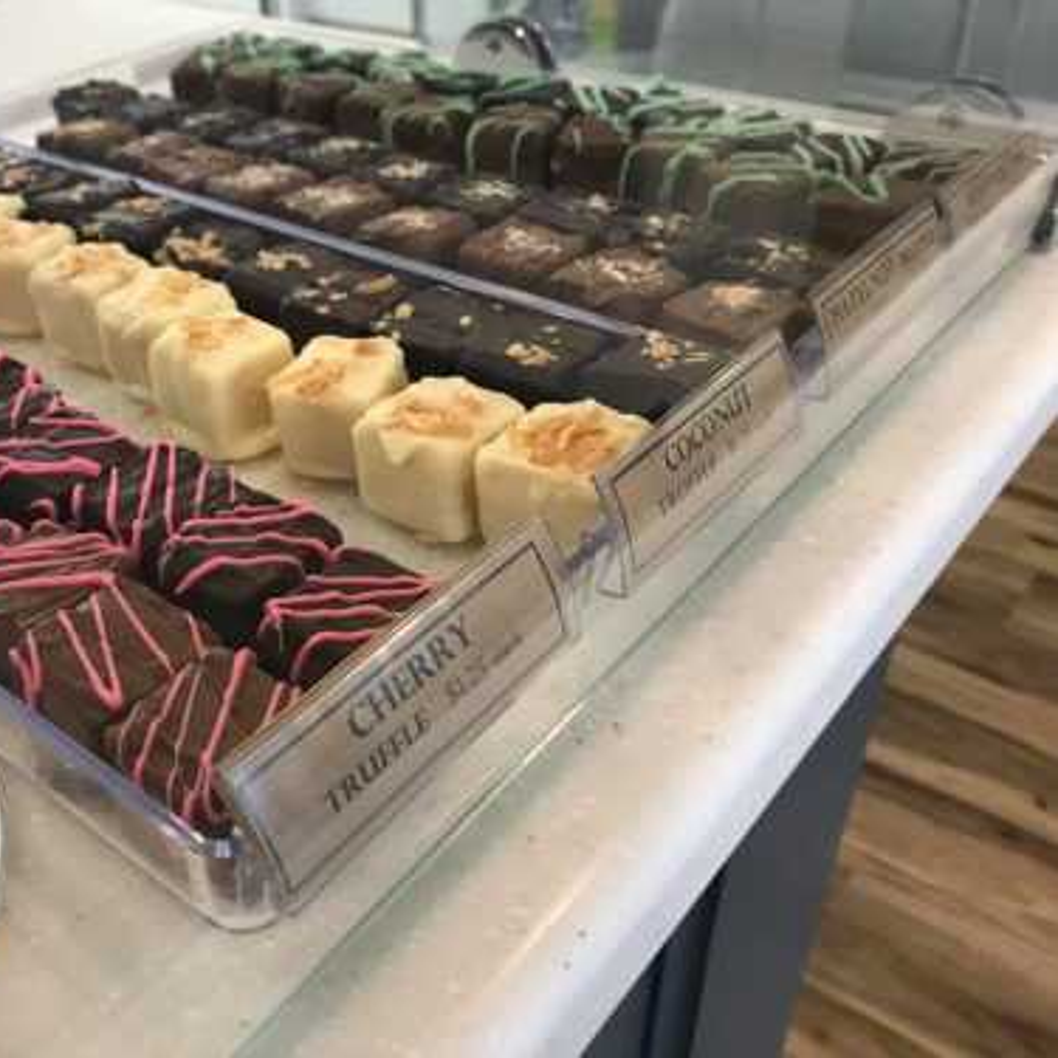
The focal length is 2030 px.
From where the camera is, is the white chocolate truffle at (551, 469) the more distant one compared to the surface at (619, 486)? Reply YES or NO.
YES
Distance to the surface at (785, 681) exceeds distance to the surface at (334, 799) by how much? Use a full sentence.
The range offset of the surface at (785, 681) beyond the surface at (334, 799) is 4.5 centimetres.
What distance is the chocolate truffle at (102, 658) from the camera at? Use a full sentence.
In this image, the depth of the chocolate truffle at (102, 658) is roughly 31.3 centimetres.
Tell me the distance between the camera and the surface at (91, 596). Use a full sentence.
Measured from the camera, the surface at (91, 596) is 32.7 centimetres away.
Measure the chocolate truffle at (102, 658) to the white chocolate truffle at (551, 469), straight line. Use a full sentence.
Going straight from the chocolate truffle at (102, 658) to the white chocolate truffle at (551, 469) covers 8.7 centimetres.
